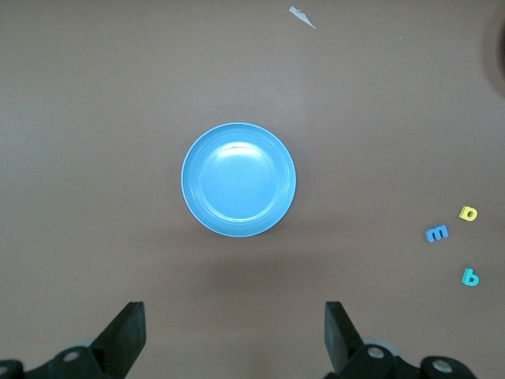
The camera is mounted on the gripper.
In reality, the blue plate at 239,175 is 19.6 centimetres wide.
